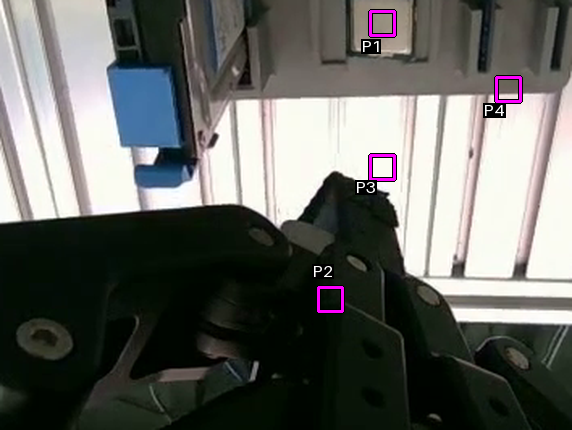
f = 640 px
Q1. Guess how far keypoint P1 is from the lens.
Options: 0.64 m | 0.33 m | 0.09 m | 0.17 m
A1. 0.33 m

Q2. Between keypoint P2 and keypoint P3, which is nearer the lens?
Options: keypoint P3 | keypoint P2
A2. keypoint P2

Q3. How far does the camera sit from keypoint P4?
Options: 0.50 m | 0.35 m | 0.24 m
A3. 0.35 m

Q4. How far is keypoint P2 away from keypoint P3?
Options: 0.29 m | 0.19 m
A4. 0.29 m

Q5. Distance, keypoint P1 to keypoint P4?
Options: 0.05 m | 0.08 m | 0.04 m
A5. 0.08 m

